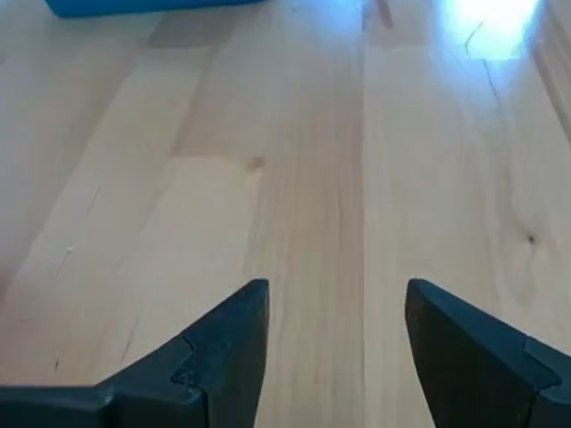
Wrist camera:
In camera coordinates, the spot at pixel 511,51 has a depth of 25.4 centimeters.
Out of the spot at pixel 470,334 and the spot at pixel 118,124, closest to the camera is the spot at pixel 470,334.
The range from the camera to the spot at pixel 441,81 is 24.2 centimeters.
